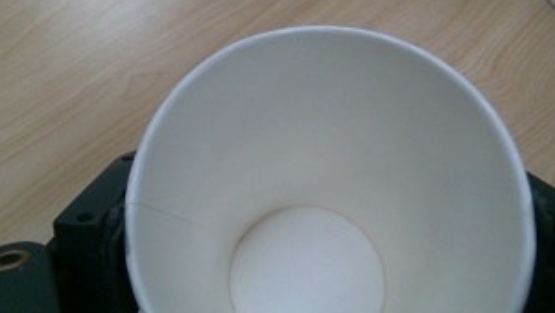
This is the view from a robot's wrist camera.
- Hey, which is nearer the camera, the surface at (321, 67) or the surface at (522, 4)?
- the surface at (321, 67)
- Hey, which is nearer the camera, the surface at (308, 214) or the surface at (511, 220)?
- the surface at (511, 220)
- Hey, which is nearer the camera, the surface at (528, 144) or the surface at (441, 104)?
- the surface at (441, 104)
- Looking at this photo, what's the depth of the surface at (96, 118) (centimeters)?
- 17.0 cm
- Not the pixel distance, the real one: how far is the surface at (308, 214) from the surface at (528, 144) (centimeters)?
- 11.2 cm
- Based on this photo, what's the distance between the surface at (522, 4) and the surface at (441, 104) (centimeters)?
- 19.1 cm
